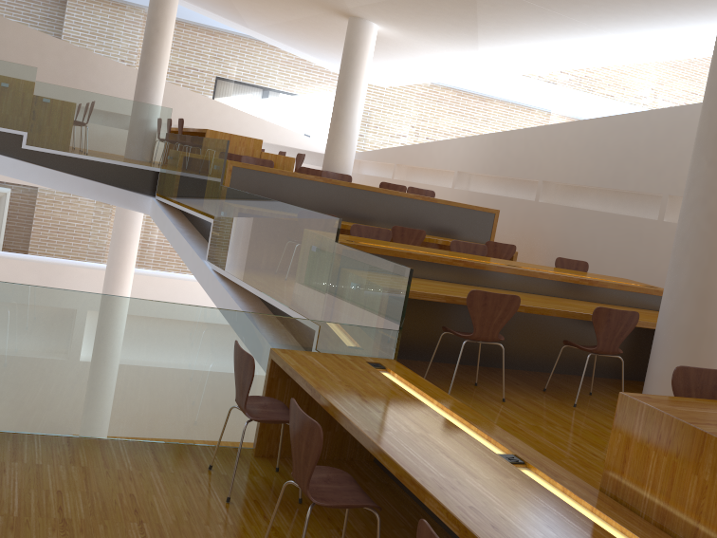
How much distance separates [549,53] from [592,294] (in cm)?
469

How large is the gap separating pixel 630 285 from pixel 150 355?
4.15 meters

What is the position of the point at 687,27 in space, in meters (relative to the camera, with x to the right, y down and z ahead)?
(3.16, -2.32, 7.94)

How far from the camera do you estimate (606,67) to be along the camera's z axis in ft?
31.1

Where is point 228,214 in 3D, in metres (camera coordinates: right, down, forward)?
(-1.24, -0.52, 8.03)

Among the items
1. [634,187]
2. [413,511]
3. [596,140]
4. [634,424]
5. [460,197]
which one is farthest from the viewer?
[460,197]

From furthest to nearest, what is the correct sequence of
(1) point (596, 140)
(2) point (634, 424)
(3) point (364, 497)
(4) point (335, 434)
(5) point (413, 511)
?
(1) point (596, 140), (4) point (335, 434), (5) point (413, 511), (3) point (364, 497), (2) point (634, 424)

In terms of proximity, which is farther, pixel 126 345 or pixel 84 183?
pixel 84 183

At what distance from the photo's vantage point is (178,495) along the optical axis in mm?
3977

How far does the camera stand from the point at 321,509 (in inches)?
162

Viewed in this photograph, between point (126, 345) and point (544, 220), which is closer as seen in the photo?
point (126, 345)

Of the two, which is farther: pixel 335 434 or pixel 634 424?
pixel 335 434

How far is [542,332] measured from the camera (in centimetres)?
659

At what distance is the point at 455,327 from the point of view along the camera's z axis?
6.29 m

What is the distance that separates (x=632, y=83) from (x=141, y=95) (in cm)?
743

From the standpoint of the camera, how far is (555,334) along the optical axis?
6.64 metres

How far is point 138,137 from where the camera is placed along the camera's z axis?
10.5m

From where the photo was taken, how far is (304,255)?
6.31m

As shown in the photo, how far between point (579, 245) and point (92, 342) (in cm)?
629

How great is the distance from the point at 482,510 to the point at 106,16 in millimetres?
13654

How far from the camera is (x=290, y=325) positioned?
15.6 feet

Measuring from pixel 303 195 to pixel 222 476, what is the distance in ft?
15.6

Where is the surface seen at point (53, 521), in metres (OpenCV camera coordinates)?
(-1.24, 1.03, 3.50)
